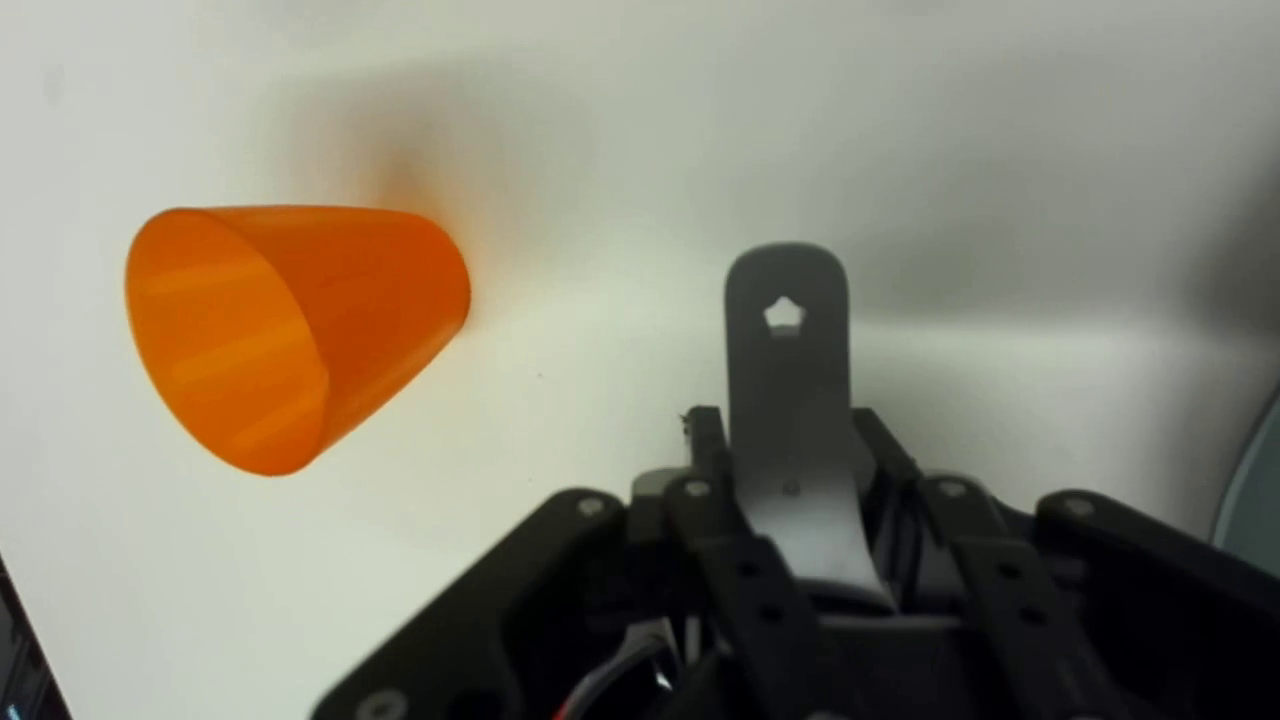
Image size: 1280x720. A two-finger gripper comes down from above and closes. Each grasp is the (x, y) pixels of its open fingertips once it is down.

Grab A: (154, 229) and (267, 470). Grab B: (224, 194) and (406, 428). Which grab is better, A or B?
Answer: B

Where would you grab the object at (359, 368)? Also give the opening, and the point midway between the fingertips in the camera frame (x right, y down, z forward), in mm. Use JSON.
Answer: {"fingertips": [[241, 178], [368, 449]], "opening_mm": 90, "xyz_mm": [-104, -13, 227]}

